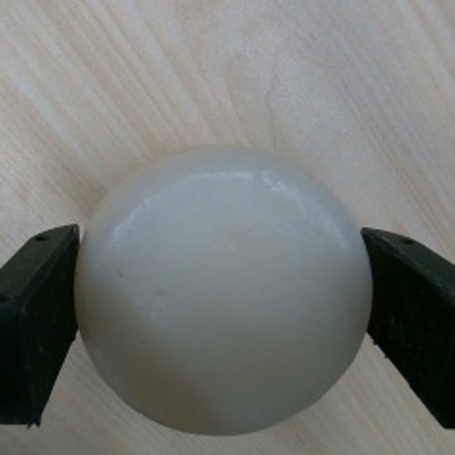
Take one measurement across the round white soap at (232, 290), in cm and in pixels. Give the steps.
True size ≈ 5.8 cm
Edge pixels: (76, 290), (370, 290)
Size in the image = 370 - 76 = 294 px
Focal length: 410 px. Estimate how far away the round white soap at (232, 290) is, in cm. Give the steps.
Distance = focal length · true size / size in the image = 410 · 5.8 / 294 = 8.1 cm
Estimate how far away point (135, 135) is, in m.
0.128
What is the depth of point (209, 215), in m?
0.074
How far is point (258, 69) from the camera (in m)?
0.127
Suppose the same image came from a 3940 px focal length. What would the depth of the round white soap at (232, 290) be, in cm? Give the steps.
Distance = focal length · true size / size in the image = 3940 · 5.8 / 294 = 77.7 cm
